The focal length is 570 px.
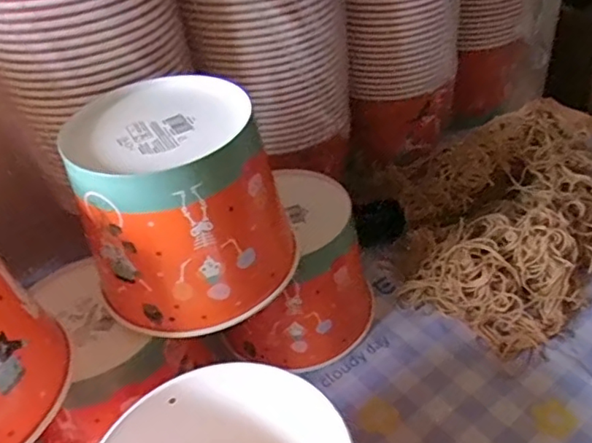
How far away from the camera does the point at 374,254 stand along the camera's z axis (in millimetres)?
678

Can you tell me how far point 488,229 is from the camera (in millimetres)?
605

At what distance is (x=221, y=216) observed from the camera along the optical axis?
1.264 feet

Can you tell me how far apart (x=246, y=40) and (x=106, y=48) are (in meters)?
0.126

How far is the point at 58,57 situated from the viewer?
0.444m

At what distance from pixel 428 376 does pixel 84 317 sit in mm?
305

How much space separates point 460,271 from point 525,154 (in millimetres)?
200

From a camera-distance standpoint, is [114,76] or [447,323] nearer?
[114,76]

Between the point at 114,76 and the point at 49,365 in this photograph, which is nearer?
the point at 49,365

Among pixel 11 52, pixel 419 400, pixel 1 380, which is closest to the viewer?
pixel 1 380

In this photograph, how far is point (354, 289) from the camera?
53.9 cm

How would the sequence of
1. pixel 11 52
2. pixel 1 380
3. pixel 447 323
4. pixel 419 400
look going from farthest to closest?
pixel 447 323 > pixel 419 400 > pixel 11 52 > pixel 1 380

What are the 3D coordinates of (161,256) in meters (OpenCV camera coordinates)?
(-0.089, 0.023, 0.389)

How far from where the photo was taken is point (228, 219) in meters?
0.389

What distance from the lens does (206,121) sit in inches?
16.09

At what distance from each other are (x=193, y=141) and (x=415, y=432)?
12.24 inches

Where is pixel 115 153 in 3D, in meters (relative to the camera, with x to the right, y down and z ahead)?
(-0.121, -0.046, 0.394)

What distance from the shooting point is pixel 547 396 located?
0.502 metres

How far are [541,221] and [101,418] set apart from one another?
1.473ft

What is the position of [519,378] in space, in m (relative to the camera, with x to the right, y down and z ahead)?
(0.206, 0.145, 0.518)

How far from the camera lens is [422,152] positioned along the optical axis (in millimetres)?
724

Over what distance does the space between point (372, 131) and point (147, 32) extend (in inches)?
13.06
